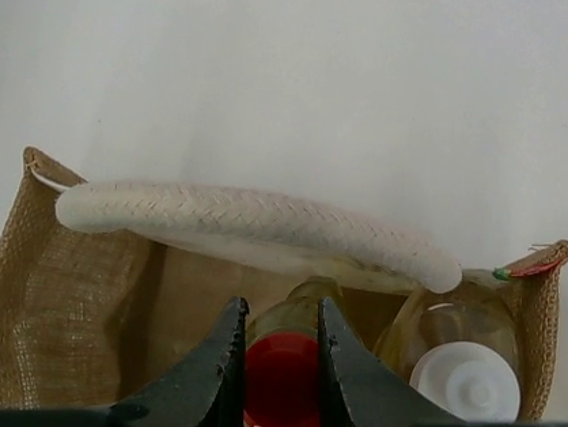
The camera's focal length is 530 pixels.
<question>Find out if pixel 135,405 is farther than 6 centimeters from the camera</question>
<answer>Yes.</answer>
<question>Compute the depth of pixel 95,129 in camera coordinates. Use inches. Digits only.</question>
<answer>15.4</answer>
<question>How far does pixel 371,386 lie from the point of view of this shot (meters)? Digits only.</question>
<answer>0.086</answer>
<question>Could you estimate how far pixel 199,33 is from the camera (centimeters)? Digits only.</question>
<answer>41.1</answer>
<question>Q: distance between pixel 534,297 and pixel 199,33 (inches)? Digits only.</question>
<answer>12.5</answer>
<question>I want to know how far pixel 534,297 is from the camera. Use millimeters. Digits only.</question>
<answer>190</answer>
